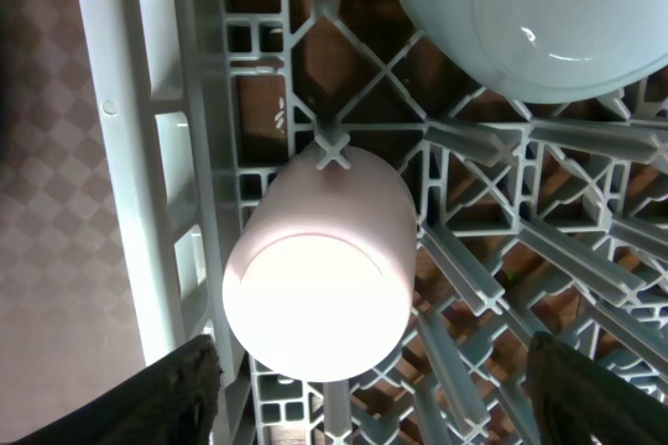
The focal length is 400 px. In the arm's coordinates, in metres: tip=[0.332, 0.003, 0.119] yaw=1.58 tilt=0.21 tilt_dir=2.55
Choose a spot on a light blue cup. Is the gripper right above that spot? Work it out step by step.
Light blue cup: at (553, 51)
Where the gripper would land: (355, 326)
Error right in the image ≈ 0.063 m
Error up in the image ≈ 0.076 m
Image right, in the arm's axes = (cos(yaw), sin(yaw)) = (cos(1.58), sin(1.58)) = (-0.009, 1.000)
Image up, in the arm's axes = (-sin(yaw), cos(yaw)) = (-1.000, -0.009)
Move = error right · image right + error up · image up = 0.063 · (-0.009, 1.000) + 0.076 · (-1.000, -0.009) = (-0.077, 0.062) m
New position = tip + move = (0.332, 0.003) + (-0.077, 0.062) = (0.255, 0.065) m
Length of the move = √((-0.077)² + 0.062²) = 0.099 m
Lined up (within 0.02 m)? 0.099 ≥ 0.02, so no
